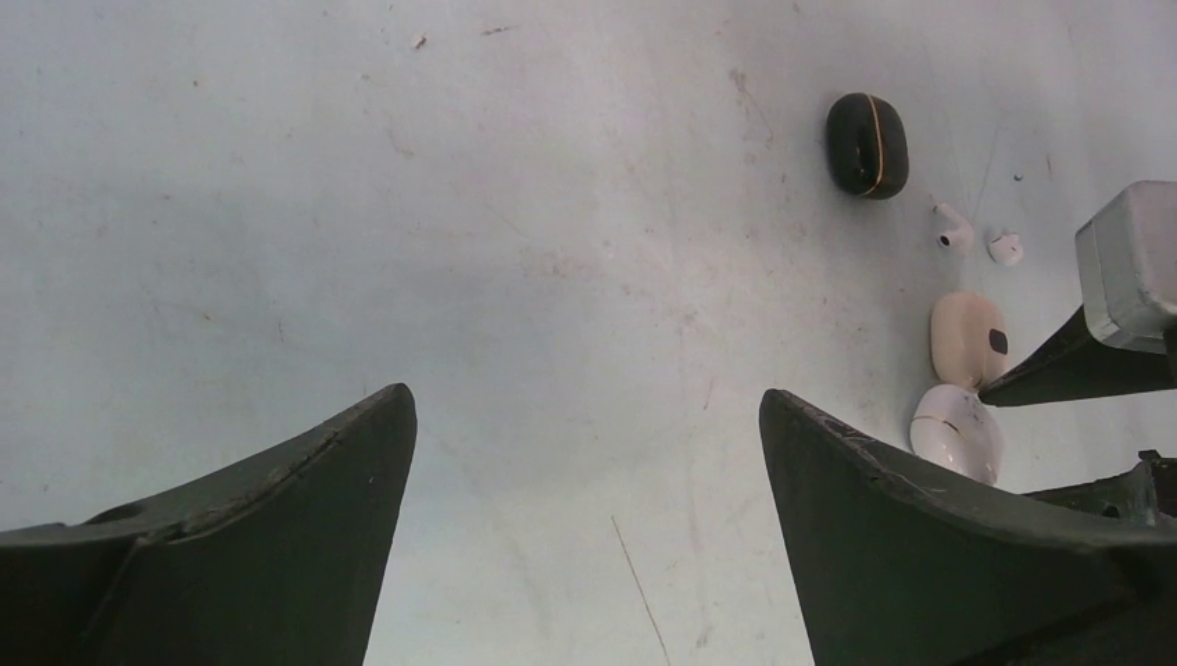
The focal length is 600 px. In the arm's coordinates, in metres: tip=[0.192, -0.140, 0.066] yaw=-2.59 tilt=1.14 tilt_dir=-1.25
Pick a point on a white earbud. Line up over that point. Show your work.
White earbud: pixel (958, 236)
Where the gripper would land: (501, 419)
Gap right in the image ~ 0.258 m
Gap up in the image ~ 0.108 m
Image right, in the arm's axes = (cos(yaw), sin(yaw)) = (cos(-2.59), sin(-2.59)) = (-0.852, -0.524)
Image up, in the arm's axes = (-sin(yaw), cos(yaw)) = (0.524, -0.852)
Move = gap right * image right + gap up * image up = 0.258 * (-0.852, -0.524) + 0.108 * (0.524, -0.852) = (-0.163, -0.227) m
Target = tip + move = (0.192, -0.140) + (-0.163, -0.227) = (0.029, -0.367) m
Length of the move = sqrt((-0.163)**2 + (-0.227)**2) = 0.279 m
Already lined up (within 0.02 m)? 0.279 >= 0.02, so no
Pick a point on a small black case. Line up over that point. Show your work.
Small black case: pixel (864, 125)
Where the gripper would land: (501, 419)
Gap right in the image ~ 0.173 m
Gap up in the image ~ 0.147 m
Image right, in the arm's axes = (cos(yaw), sin(yaw)) = (cos(-2.59), sin(-2.59)) = (-0.852, -0.524)
Image up, in the arm's axes = (-sin(yaw), cos(yaw)) = (0.524, -0.852)
Move = gap right * image right + gap up * image up = 0.173 * (-0.852, -0.524) + 0.147 * (0.524, -0.852) = (-0.070, -0.216) m
Target = tip + move = (0.192, -0.140) + (-0.070, -0.216) = (0.122, -0.356) m
Length of the move = sqrt((-0.070)**2 + (-0.216)**2) = 0.227 m
Already lined up (within 0.02 m)? 0.227 >= 0.02, so no
